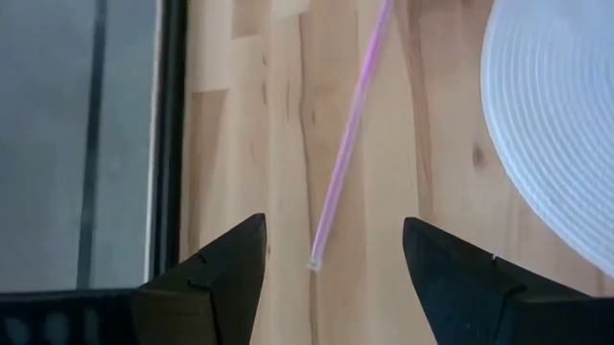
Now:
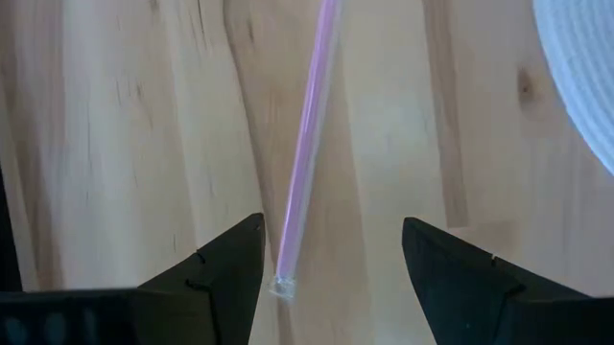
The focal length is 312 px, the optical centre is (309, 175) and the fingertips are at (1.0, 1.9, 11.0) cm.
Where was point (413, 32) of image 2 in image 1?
[406, 120]
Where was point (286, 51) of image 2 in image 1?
[331, 128]
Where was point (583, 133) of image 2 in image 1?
[519, 188]
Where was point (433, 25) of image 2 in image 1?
[418, 116]
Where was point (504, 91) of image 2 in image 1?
[462, 157]
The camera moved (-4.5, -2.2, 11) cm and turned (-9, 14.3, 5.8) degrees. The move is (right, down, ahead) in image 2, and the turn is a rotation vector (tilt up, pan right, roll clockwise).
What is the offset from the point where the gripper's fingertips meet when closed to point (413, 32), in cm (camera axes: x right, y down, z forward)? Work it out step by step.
Match in image 1: (406, 120)
Lens distortion: small
Without the rotation = (406, 120) rotated by (9, -14.3, -5.8) degrees = (319, 65)
Shift in x = 319 − 413 = -94 px
Pixels from centre = 319 − 309 = 10 px
Depth = (focal length × move right − pixels from centre × move ahead) ÷ shift = (312 × (-4.5) − 10 × 11) ÷ (-94) = (-1404 − 110) ÷ (-94) = -1514 ÷ (-94) = 16.1 cm
Right of the camera = (x − centre x) × depth ÷ focal length = (413 − 309) × 16.1 ÷ 312 = 5.4 cm
Down from the camera = (y − centre y) × depth ÷ focal length = (32 − 175) × 16.1 ÷ 312 = -7.4 cm
Offset = (right, down, depth) − fingertips = (5.4, -7.4, 16.1) − (1.0, 1.9, 11.0) = (4.4, -9.3, 5.1) cm
If I closed now, would that point be between the fingertips? no
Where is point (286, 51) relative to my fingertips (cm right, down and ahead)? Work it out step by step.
Match in image 1: (331, 128)
Lens distortion: small
Without the rotation = (331, 128) rotated by (9, -14.3, -5.8) degrees = (244, 77)
Shift in x = 244 − 286 = -42 px
Pixels from centre = 244 − 309 = -65 px
Depth = (focal length × move right − pixels from centre × move ahead) ÷ shift = (312 × (-4.5) − (-65) × 11) ÷ (-42) = (-1404 − (-715)) ÷ (-42) = -689 ÷ (-42) = 16.4 cm
Right of the camera = (x − centre x) × depth ÷ focal length = (286 − 309) × 16.4 ÷ 312 = -1.2 cm
Down from the camera = (y − centre y) × depth ÷ focal length = (51 − 175) × 16.4 ÷ 312 = -6.5 cm
Offset = (right, down, depth) − fingertips = (-1.2, -6.5, 16.4) − (1.0, 1.9, 11.0) = (-2.2, -8.4, 5.4) cm
If I closed now, would that point be between the fingertips? no
